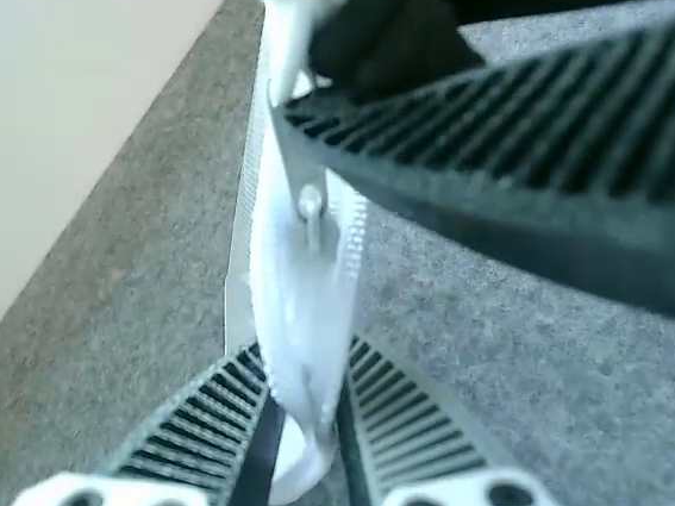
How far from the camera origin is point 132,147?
0.433 meters

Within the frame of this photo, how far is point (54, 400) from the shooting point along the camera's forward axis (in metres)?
0.353

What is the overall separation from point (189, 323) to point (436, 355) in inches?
6.18

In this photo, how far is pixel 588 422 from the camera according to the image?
219 mm

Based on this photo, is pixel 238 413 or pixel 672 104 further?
pixel 238 413

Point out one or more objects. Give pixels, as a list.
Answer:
- zipper slider (311, 205)

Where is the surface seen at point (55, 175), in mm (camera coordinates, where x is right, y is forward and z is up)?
(-221, 416, 60)

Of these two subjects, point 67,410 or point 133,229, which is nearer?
point 67,410

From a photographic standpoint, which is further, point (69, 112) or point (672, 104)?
point (69, 112)

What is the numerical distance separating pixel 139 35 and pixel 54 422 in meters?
0.297

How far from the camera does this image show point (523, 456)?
0.224 metres

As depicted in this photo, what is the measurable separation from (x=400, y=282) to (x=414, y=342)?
0.033 m

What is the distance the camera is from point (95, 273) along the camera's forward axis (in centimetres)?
38.8

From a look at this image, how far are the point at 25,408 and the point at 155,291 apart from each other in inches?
4.78

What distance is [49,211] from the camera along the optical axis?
1.379 ft

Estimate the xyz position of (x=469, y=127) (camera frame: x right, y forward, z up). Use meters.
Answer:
(0.017, 0.072, 0.016)

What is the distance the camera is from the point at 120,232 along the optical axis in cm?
39.5

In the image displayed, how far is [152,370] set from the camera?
327 mm
